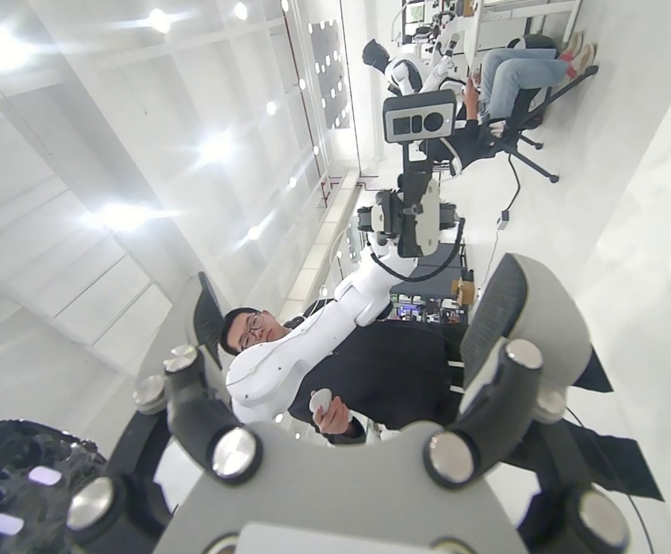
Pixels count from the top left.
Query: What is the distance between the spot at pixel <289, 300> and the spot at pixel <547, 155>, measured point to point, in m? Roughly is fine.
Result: 4.5
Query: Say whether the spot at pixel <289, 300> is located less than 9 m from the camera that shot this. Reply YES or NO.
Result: YES.
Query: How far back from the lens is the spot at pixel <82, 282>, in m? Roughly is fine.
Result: 3.1
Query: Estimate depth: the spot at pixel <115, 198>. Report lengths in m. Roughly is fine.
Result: 3.3
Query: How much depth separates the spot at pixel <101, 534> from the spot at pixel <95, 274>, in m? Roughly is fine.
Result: 3.1
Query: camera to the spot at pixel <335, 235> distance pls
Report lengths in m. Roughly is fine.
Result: 6.0
